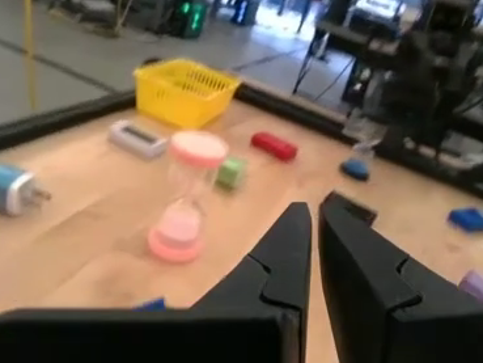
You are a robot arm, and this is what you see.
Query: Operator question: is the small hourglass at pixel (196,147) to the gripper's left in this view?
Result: yep
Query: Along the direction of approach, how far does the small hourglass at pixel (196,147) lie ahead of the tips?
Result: 20.0 centimeters
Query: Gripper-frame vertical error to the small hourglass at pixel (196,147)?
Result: down 5.5 centimeters
